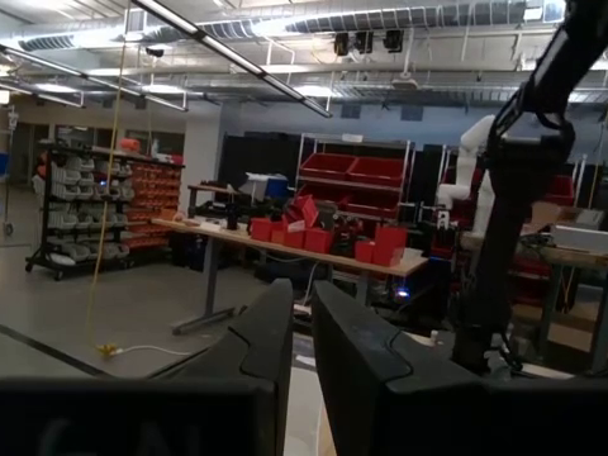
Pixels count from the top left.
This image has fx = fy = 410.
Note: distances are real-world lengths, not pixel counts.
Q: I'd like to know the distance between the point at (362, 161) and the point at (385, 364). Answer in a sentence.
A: Between the point at (362, 161) and the point at (385, 364), the distance is 433 centimeters.
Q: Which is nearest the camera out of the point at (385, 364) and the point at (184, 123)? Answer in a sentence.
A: Comparing the point at (385, 364) with the point at (184, 123), the nearer to the camera is the point at (385, 364).
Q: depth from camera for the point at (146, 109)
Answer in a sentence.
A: In this image, the depth of the point at (146, 109) is roughly 532 centimeters.
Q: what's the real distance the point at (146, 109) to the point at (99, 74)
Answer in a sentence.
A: As the crow flies, the point at (146, 109) to the point at (99, 74) is 73 centimeters.
